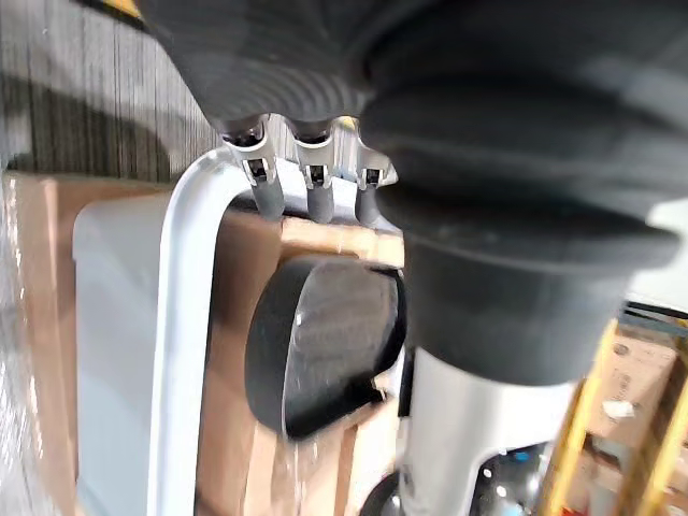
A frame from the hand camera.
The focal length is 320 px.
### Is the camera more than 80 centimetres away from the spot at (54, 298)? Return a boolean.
False

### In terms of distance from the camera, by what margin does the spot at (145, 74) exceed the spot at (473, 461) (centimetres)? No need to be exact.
The spot at (145, 74) is 46 centimetres farther back.

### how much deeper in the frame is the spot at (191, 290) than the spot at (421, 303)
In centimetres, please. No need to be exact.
It's 10 centimetres farther away.

